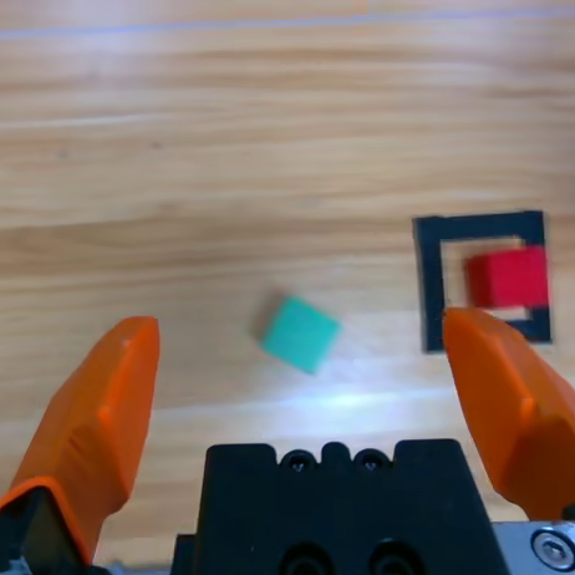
A grasp on the green cube at (300, 336) requires a jaw opening of about 0.042 m.
